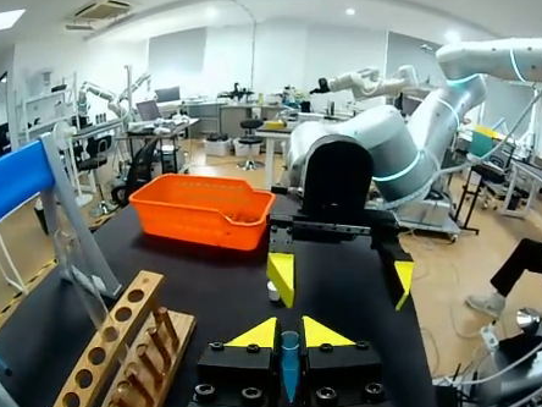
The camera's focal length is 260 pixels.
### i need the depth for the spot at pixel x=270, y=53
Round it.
4.49 m

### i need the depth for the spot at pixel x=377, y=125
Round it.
0.34 m

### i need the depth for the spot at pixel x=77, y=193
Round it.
2.72 m

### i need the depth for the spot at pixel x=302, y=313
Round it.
0.35 m

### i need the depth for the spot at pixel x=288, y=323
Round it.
0.33 m

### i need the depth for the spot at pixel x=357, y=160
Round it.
0.24 m

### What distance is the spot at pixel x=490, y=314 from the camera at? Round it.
1.08 m

